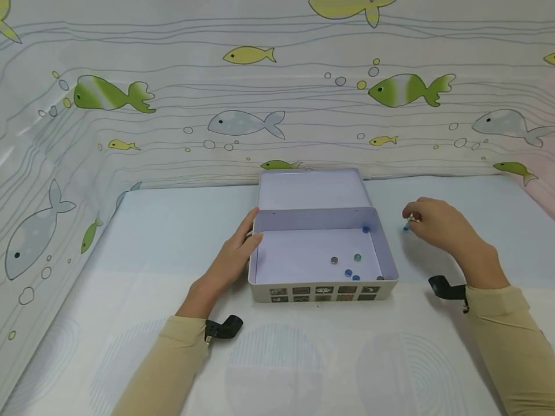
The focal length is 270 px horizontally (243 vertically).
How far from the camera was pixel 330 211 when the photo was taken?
58.0cm

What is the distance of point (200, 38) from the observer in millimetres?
451

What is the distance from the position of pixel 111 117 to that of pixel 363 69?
1.661ft

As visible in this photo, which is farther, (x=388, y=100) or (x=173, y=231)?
(x=173, y=231)

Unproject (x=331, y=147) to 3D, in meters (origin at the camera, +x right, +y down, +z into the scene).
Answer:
(0.127, -0.159, 0.635)

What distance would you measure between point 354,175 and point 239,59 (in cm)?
36.8

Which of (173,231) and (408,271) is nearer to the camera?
(408,271)

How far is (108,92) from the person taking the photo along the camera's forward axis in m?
0.519

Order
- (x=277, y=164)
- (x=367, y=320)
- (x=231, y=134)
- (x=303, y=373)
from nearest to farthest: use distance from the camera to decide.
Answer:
1. (x=303, y=373)
2. (x=367, y=320)
3. (x=231, y=134)
4. (x=277, y=164)

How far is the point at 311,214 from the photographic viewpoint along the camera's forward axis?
22.72 inches

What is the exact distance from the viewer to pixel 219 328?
41.6 cm

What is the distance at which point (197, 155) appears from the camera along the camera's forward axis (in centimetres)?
64.7

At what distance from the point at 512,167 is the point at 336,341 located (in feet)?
2.134

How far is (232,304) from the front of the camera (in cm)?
48.1

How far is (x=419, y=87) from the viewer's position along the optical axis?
53.7 centimetres

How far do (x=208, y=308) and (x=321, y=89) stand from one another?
49.0 cm

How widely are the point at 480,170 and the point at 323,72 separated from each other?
1.639 feet

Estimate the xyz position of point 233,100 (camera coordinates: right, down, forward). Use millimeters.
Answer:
(-87, -240, 546)

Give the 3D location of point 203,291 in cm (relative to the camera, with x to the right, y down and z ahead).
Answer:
(-11.6, 14.6, 43.0)

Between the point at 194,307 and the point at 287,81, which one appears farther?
the point at 287,81

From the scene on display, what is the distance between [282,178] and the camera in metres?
0.642

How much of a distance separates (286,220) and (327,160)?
209 mm

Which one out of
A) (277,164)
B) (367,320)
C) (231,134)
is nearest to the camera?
(367,320)
